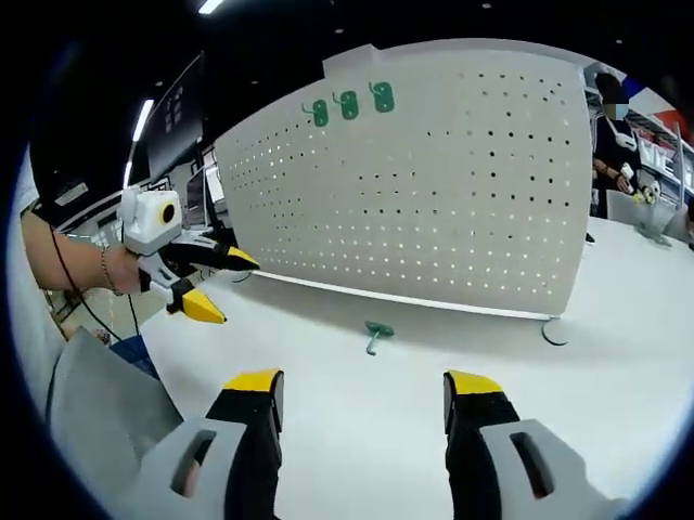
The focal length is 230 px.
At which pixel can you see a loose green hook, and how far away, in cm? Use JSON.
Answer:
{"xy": [376, 335], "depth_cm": 30.7}

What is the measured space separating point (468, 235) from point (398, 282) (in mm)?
137

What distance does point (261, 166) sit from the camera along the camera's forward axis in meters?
0.390

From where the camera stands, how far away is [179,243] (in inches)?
9.10

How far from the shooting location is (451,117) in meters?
0.217

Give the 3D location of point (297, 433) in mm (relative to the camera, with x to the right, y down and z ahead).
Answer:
(-65, 176, 187)

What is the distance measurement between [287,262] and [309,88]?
1.145ft

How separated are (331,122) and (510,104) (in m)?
0.247

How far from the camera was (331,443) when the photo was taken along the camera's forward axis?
0.578ft

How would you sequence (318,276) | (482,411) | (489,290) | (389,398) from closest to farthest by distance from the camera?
(482,411), (389,398), (489,290), (318,276)

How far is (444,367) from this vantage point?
9.62 inches

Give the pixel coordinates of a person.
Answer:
(617,141)

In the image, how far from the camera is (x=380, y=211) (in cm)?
32.5

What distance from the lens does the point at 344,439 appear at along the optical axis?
0.180m

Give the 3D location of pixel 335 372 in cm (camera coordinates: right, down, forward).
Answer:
(-3.0, 13.3, 26.5)

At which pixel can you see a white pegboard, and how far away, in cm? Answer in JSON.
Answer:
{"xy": [435, 195], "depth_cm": 27.5}

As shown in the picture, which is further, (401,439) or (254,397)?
(401,439)

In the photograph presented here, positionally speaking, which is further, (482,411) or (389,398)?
(389,398)

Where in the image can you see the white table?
(607, 390)

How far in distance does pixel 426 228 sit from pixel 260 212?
344 mm

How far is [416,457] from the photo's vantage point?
0.494 ft
